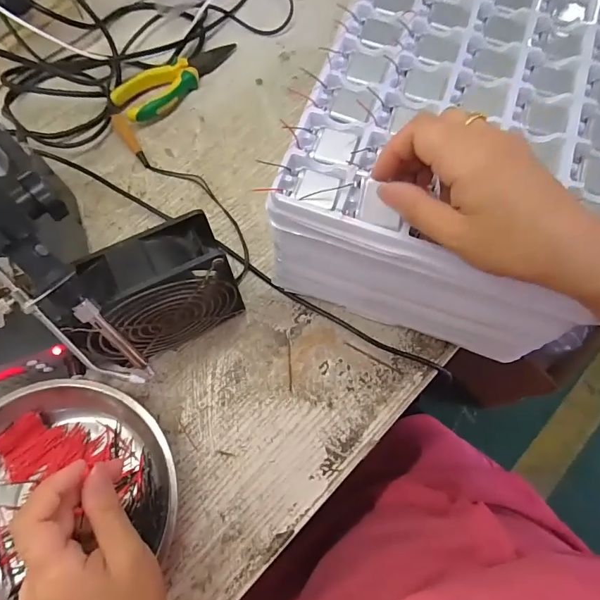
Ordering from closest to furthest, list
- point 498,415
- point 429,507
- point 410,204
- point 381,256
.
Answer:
point 410,204, point 381,256, point 429,507, point 498,415

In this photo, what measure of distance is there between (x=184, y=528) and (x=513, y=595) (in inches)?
9.55

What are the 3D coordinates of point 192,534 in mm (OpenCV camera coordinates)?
(-87, 191, 315)

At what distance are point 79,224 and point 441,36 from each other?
36.2cm

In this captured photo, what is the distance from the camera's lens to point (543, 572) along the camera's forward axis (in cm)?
28.0

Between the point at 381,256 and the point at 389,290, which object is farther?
the point at 389,290

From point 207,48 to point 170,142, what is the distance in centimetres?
13.1

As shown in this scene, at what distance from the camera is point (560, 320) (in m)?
0.270

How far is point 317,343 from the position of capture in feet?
1.221

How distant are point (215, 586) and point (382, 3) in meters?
0.485

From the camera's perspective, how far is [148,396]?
0.356 m

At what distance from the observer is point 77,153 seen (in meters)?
0.434

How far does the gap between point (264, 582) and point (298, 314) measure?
30.1 centimetres

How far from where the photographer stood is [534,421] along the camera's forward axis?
909mm

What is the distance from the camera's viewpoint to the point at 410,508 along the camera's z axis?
1.345ft

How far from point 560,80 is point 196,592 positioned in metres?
0.481

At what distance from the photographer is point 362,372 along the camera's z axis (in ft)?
1.195

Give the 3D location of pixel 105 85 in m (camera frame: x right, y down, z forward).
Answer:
(-0.213, -0.232, 0.452)

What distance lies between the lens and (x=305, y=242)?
310 millimetres

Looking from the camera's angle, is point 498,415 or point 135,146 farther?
point 498,415

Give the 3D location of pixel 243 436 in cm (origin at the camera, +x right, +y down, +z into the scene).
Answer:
(-4.9, 12.0, 34.3)

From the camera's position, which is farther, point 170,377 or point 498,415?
point 498,415

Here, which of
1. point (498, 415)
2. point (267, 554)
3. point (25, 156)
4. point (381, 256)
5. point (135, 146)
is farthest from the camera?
point (498, 415)
